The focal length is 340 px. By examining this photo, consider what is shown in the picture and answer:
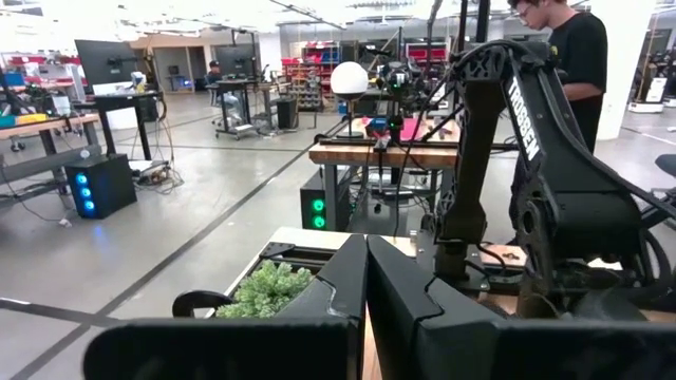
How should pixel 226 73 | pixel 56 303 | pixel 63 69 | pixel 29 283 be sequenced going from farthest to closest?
1. pixel 226 73
2. pixel 63 69
3. pixel 29 283
4. pixel 56 303

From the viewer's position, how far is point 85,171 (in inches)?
116.38

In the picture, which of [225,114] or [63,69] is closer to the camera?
[63,69]

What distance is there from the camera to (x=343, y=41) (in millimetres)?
4761

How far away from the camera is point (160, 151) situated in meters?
4.531

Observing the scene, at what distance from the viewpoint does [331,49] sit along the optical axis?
5.000 metres

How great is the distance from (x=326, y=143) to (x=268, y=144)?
11.074ft

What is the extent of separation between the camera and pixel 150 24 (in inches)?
189.40

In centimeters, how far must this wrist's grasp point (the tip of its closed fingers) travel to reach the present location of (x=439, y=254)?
56.2

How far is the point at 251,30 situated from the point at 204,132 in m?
1.752

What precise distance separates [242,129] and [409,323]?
5.651 m

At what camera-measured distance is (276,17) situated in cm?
496.2

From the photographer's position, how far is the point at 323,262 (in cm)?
68.5

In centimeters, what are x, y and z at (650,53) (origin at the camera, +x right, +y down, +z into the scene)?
(426.4, -192.6, 466.9)

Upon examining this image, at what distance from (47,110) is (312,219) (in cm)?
283.0

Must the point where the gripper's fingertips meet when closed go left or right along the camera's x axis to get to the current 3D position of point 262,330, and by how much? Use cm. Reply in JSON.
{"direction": "left", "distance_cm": 1.8}

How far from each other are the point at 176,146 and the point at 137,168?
4.673 ft

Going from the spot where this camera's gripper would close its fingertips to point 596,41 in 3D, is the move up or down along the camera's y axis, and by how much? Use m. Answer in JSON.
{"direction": "up", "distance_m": 0.569}

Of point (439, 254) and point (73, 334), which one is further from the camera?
point (73, 334)

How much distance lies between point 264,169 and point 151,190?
127.8 centimetres

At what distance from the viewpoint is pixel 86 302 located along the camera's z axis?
6.682 feet

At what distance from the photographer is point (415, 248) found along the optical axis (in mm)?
733

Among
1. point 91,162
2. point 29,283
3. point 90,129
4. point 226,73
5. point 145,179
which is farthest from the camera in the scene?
point 226,73

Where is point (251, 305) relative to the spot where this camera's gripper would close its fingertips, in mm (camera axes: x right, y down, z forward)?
(-122, 123, 320)

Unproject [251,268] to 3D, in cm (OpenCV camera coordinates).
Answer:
(-16.2, 13.8, 62.2)

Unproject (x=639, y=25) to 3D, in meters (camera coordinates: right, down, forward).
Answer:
(3.529, -1.975, 4.002)

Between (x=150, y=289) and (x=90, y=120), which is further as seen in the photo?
(x=90, y=120)
